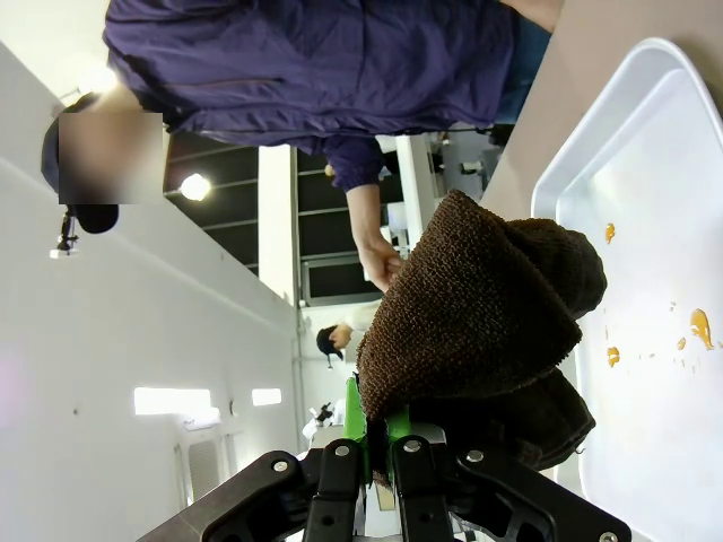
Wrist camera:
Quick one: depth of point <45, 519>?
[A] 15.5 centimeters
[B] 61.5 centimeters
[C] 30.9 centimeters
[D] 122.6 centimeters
D
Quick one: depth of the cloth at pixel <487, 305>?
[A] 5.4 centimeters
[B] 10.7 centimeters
B
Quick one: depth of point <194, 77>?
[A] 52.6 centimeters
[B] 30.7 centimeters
A
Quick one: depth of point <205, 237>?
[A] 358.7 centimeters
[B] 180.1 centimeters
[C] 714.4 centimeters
A
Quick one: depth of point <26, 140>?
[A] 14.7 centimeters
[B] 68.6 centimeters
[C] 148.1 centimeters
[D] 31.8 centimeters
C
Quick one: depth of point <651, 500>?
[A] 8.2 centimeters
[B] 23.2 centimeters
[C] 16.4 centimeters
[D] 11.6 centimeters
B
